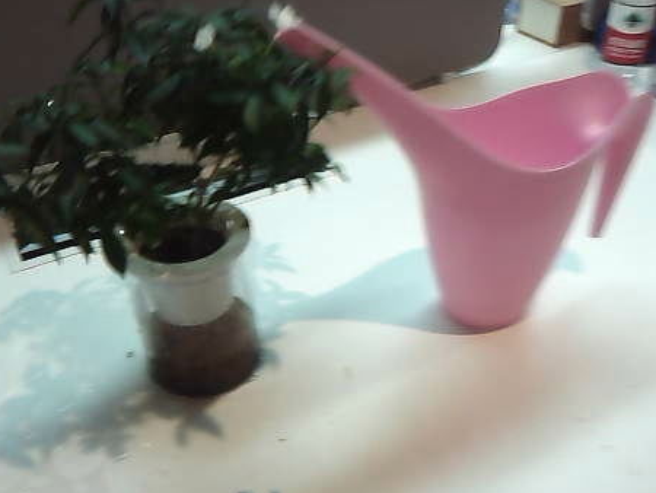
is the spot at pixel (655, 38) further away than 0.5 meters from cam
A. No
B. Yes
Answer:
B
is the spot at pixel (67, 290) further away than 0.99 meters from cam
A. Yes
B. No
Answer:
B
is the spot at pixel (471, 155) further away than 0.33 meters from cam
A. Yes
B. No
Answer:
A
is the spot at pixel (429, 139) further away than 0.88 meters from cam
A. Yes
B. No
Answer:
B
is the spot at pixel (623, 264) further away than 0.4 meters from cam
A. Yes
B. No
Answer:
A
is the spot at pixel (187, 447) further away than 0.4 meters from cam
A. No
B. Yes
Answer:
B
